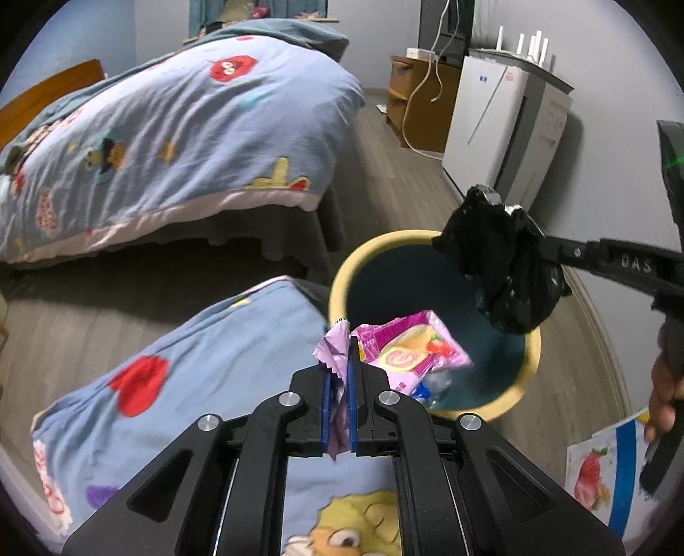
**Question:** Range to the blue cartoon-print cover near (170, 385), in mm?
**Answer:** Around 227 millimetres.

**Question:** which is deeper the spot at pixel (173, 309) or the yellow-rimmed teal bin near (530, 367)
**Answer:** The spot at pixel (173, 309) is the farther one.

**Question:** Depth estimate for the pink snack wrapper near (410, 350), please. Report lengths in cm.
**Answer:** That's 13.8 centimetres.

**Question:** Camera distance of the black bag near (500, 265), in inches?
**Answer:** I'd say 7.5 inches.

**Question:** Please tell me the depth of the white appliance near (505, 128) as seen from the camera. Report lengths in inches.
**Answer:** The camera is 21.6 inches from the white appliance near (505, 128).

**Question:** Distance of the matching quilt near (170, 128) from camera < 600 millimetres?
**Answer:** yes

